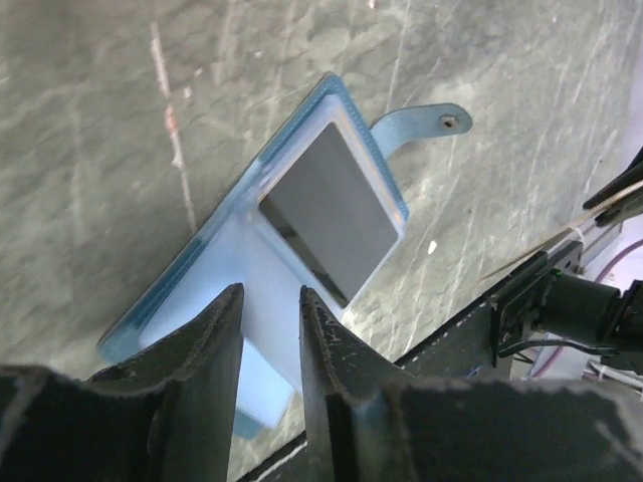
Fingertips: closer than 4 cm to the blue card holder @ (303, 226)?
Answer: No.
